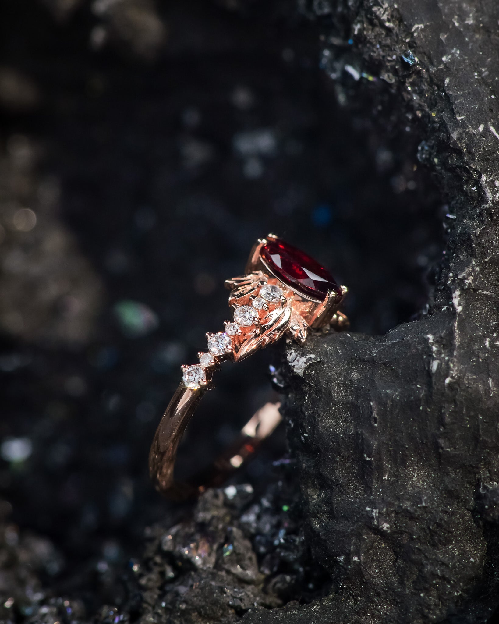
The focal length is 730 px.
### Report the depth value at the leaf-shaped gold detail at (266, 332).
2.4 inches.

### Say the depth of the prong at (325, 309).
2.4 inches.

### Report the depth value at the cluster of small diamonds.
2.5 inches.

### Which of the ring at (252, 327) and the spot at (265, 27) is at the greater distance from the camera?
The spot at (265, 27).

